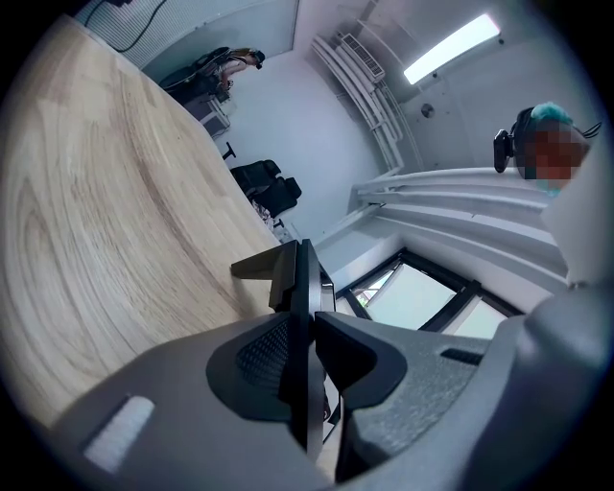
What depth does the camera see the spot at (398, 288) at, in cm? ~145.6 cm
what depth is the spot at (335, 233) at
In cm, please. ~207.7 cm
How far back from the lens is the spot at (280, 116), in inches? ~74.0 in
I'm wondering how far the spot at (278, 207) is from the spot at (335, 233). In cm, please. ~94.9 cm
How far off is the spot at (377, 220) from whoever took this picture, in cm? ~204.7 cm
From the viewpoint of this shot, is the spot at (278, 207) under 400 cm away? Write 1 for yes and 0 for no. 1
